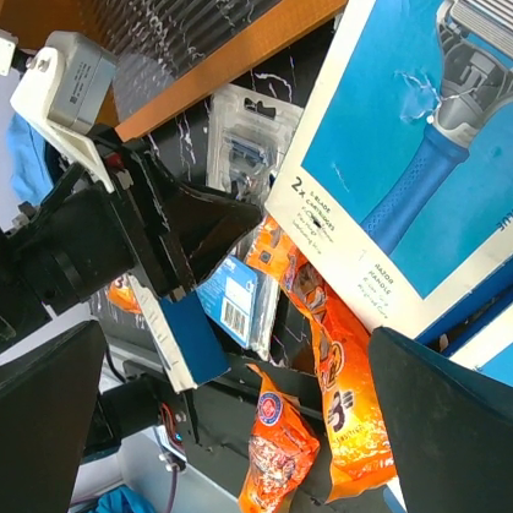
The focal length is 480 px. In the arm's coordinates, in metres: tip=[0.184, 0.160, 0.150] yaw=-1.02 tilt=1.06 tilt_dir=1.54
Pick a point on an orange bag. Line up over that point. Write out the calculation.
Orange bag: pixel (282, 447)
Spot straight below the gripper: (433, 265)
Error right in the image ~ -0.105 m
Error up in the image ~ -0.177 m
Image right, in the arm's axes = (cos(yaw), sin(yaw)) = (cos(-1.02), sin(-1.02)) = (0.523, -0.852)
Image up, in the arm's axes = (-sin(yaw), cos(yaw)) = (0.852, 0.523)
Move = error right * image right + error up * image up = -0.105 * (0.523, -0.852) + (-0.177) * (0.852, 0.523) = (-0.206, -0.003) m
Target = tip + move = (0.184, 0.160) + (-0.206, -0.003) = (-0.022, 0.157) m
Length of the move = sqrt((-0.206)**2 + (-0.003)**2) = 0.206 m
Lined up before moving (within 0.02 m)? 0.206 >= 0.02, so no
